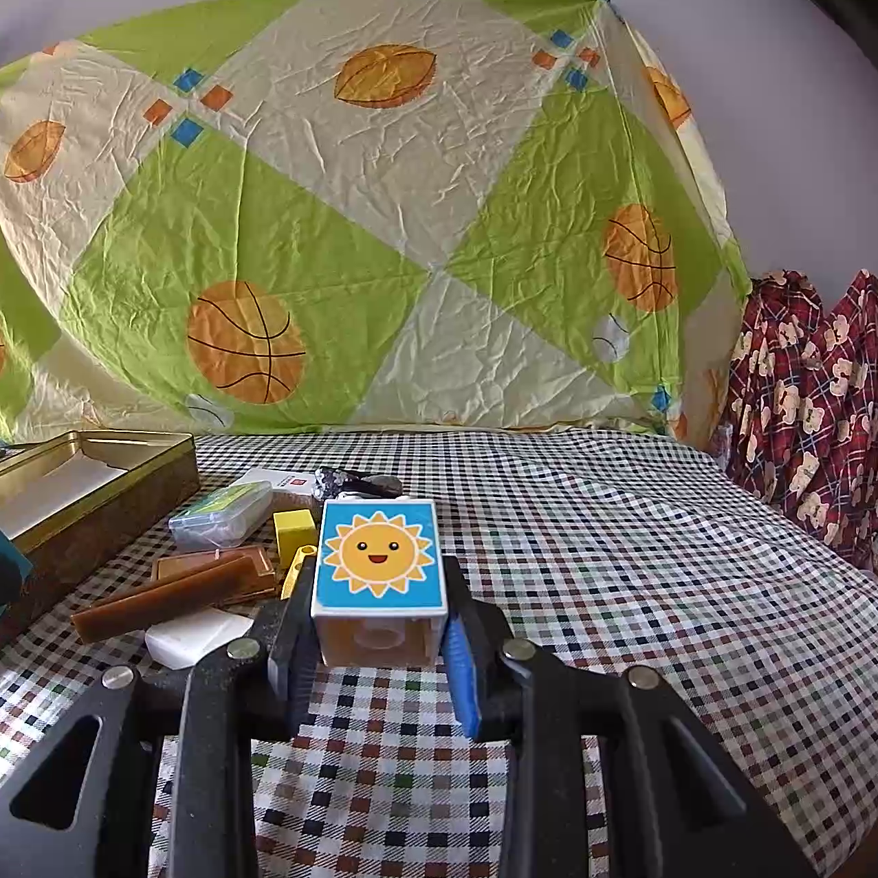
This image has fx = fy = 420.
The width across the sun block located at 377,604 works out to 3.1 centimeters.
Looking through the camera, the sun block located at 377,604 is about 9.2 centimeters away.
